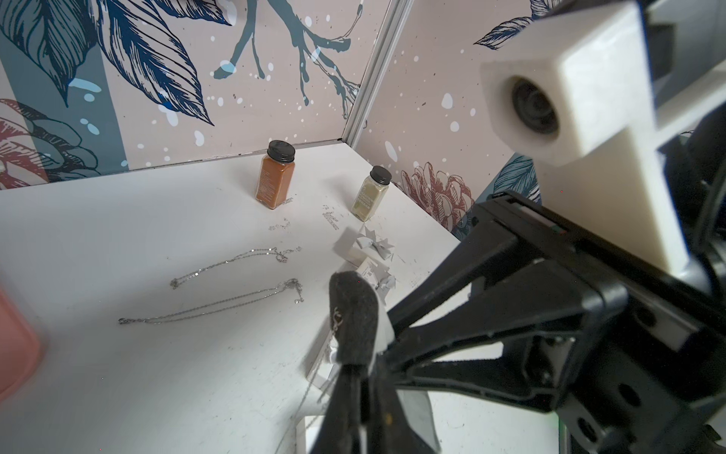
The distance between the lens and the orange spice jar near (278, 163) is 40.8 centimetres.
